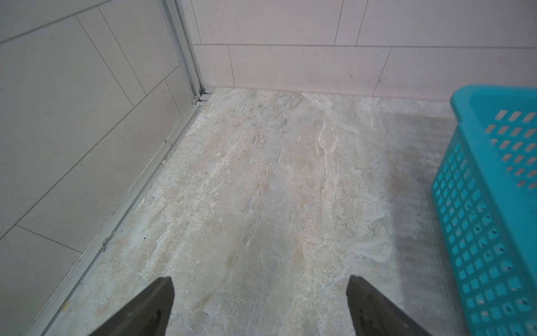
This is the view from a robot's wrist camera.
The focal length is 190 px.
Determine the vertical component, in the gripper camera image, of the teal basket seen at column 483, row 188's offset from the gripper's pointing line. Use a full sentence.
To line the gripper up with the teal basket in its own frame, it must move 2.5cm up.
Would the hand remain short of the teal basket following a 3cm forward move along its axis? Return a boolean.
True
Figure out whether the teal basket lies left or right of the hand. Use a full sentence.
Relative to the gripper, the teal basket is on the right.
